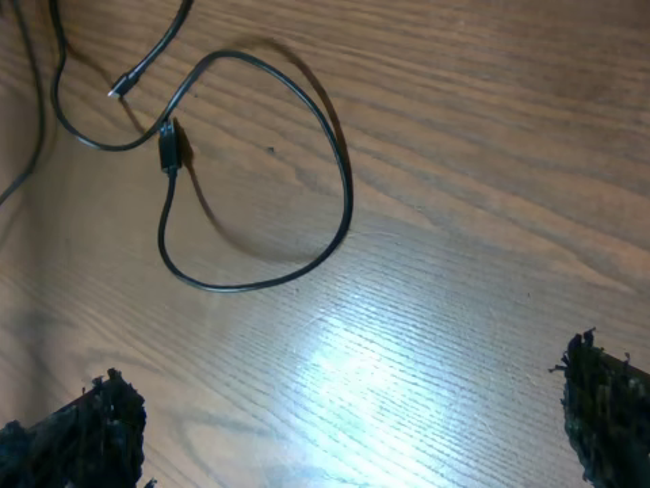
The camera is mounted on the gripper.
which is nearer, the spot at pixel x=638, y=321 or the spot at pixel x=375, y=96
the spot at pixel x=638, y=321
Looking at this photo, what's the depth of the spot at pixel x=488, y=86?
24.4 cm
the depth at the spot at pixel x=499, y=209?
25.0 cm
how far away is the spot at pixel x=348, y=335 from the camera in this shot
29.7 cm
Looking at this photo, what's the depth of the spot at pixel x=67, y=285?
40.2 cm
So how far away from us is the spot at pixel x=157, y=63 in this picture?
33.3 cm
